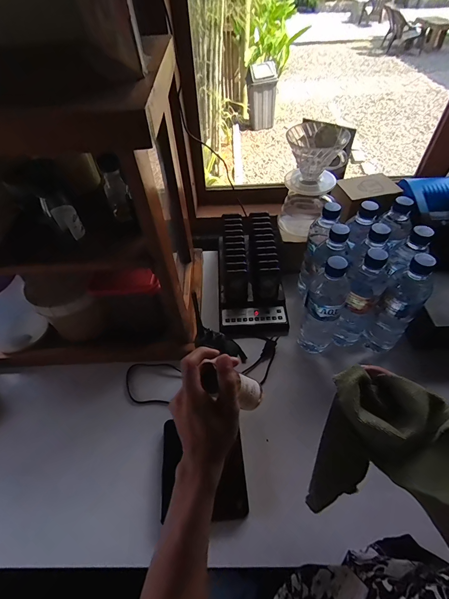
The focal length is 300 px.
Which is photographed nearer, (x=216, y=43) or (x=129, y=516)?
(x=129, y=516)

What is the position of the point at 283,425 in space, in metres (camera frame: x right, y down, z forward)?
(0.107, 0.226, 0.539)

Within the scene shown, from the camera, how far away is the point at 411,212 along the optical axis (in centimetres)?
56.4

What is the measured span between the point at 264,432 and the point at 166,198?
1.500ft

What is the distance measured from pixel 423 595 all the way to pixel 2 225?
2.149ft

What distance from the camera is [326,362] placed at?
0.596 m

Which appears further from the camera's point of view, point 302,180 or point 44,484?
point 302,180

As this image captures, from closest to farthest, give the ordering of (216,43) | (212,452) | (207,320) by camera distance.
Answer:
(212,452)
(207,320)
(216,43)

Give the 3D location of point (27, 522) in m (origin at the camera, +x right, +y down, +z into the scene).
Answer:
(-0.300, 0.339, 0.455)

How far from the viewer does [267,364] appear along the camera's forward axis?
59.1 centimetres

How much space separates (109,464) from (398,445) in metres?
0.430

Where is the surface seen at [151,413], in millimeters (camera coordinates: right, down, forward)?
(-131, 204, 533)

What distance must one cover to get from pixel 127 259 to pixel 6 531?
1.483 feet

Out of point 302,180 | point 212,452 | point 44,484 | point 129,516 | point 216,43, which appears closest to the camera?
point 212,452

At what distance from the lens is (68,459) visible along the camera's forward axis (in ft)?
1.711

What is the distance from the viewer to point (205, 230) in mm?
829

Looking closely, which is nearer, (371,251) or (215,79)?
(371,251)

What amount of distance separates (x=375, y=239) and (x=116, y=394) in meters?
0.547

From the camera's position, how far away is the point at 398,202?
552mm

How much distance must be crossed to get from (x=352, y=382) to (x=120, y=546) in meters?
0.388

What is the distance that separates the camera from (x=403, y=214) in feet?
1.808

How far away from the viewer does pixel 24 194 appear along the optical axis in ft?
1.467

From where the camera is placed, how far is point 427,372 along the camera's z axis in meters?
0.587
